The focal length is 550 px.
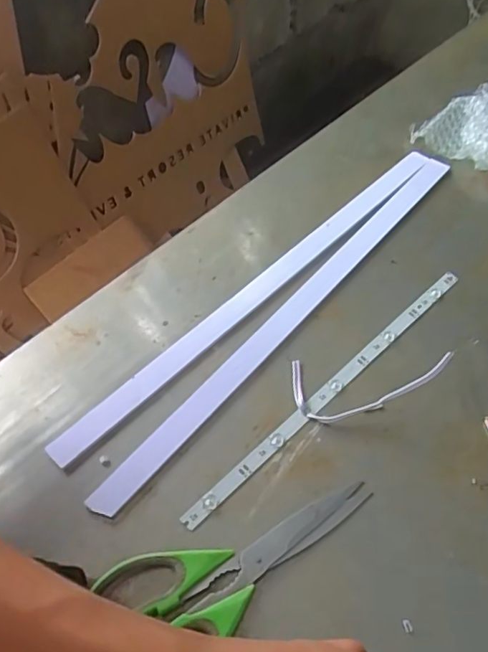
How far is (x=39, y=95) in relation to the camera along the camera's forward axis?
3.483 feet

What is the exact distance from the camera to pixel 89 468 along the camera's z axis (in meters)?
0.466

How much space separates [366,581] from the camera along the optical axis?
0.405 meters

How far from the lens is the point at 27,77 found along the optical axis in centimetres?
103.6

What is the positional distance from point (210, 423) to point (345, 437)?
0.121 meters

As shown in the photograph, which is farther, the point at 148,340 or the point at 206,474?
the point at 148,340

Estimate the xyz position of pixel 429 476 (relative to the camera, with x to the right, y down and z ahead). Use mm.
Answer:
(152, 124, 446)

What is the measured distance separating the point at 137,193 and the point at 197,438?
99.5 cm

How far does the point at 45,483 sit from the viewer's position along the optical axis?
0.459 meters

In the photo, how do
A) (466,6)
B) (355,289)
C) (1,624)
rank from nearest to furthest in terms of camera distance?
(1,624)
(355,289)
(466,6)

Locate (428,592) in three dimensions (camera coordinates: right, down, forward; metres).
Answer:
(0.136, 0.195, 0.399)

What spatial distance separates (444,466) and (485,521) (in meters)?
0.050

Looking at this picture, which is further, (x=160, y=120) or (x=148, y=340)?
(x=160, y=120)

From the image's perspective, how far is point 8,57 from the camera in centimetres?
99.0

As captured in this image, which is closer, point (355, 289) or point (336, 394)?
point (336, 394)

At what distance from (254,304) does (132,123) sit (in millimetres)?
900

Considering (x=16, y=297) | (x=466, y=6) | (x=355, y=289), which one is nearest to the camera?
(x=355, y=289)

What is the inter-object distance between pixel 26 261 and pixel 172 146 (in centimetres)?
46.7

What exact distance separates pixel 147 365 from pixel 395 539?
0.867 feet

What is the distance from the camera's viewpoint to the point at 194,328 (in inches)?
21.54

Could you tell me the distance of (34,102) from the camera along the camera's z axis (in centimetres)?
106.6

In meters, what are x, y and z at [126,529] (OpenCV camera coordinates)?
(-0.093, 0.161, 0.431)

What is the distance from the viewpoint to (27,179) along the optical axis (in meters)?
1.124
